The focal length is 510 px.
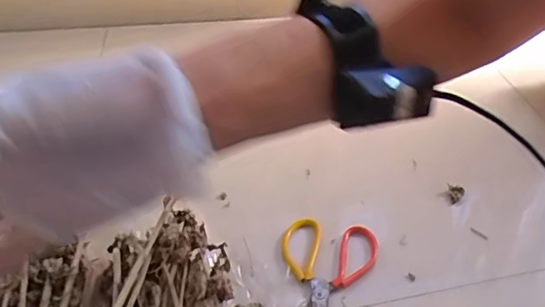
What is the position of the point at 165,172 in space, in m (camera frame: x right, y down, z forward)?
(-0.052, 0.009, 0.266)

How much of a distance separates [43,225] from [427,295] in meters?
0.48

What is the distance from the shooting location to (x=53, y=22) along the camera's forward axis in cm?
119.2

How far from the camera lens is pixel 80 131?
23.2 centimetres

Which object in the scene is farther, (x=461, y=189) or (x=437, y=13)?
(x=461, y=189)

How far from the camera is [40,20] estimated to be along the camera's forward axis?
1179 mm

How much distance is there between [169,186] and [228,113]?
0.05m

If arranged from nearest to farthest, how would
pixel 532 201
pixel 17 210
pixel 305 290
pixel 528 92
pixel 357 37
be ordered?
pixel 17 210, pixel 357 37, pixel 305 290, pixel 532 201, pixel 528 92

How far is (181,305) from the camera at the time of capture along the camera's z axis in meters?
0.56

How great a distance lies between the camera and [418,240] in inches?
27.10

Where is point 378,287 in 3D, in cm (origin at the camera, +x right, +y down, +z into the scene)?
(13.4, 16.6, 63.1)

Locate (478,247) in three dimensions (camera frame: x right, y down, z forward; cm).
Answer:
(28.3, 12.9, 67.0)

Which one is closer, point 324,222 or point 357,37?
point 357,37

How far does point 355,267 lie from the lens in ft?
2.15

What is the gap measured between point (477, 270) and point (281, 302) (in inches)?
10.18

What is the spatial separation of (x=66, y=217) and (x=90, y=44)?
3.360 feet

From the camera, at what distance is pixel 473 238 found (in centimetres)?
68.2

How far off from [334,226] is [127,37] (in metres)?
0.73

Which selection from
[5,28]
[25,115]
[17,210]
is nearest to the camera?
[25,115]

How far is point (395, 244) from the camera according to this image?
2.237ft

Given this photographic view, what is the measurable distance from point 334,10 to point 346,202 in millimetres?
444

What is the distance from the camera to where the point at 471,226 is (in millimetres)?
696
